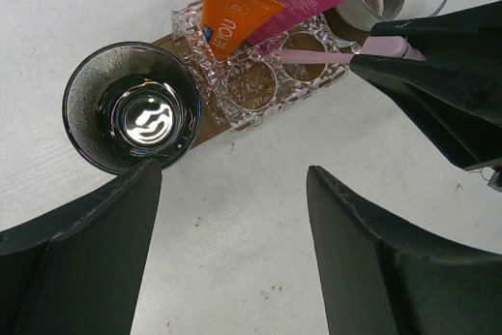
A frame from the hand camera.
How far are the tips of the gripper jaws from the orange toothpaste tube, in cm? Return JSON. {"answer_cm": 11.6}
